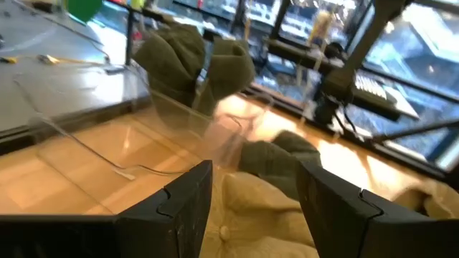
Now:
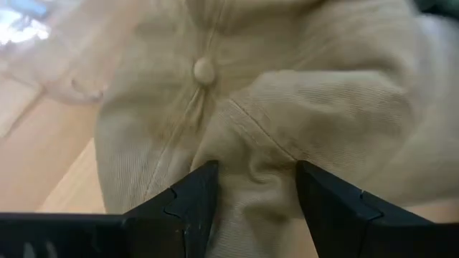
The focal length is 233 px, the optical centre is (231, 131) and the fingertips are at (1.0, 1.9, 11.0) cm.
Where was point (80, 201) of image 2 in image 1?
out of view
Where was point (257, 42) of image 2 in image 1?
[252, 222]
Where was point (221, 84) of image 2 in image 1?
[230, 239]
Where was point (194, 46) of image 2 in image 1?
[222, 218]
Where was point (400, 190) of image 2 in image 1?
out of view
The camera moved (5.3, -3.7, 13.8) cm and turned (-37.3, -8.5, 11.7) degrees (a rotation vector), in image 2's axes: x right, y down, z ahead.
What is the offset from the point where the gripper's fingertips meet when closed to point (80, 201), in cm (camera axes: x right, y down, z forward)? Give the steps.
In image 1: out of view, so can't triangulate
Estimated depth ~ 13.2 cm
Right of the camera = (x - centre x) * depth / focal length = (80 - 231) * 13.2 / 233 = -8.6 cm
Down from the camera = (y - centre y) * depth / focal length = (201 - 131) * 13.2 / 233 = 4.0 cm
Offset = (right, down, depth) - fingertips = (-8.6, 4.0, 13.2) - (1.0, 1.9, 11.0) = (-9.6, 2.1, 2.2) cm
Would closing now pinch that exact spot? no
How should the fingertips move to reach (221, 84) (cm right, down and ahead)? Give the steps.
In image 1: (230, 239)
Lens distortion: small
With the camera's turn undone = (230, 239) rotated by (37.3, 8.5, -11.7) degrees = (270, 75)
Disparity in x = 270 - 221 = 49 px
Pixels from centre = 270 - 231 = 39 px
Depth = (focal length * move right - pixels from centre * move ahead) / disparity = (233 * 5.3 - 39 * 13.8) / 49 = (1234.9 - 538.2) / 49 = 696.7 / 49 = 14.2 cm
Right of the camera = (x - centre x) * depth / focal length = (221 - 231) * 14.2 / 233 = -0.6 cm
Down from the camera = (y - centre y) * depth / focal length = (84 - 131) * 14.2 / 233 = -2.9 cm
Offset = (right, down, depth) - fingertips = (-0.6, -2.9, 14.2) - (1.0, 1.9, 11.0) = (-1.6, -4.8, 3.2) cm
Would closing now pinch that exact spot? no
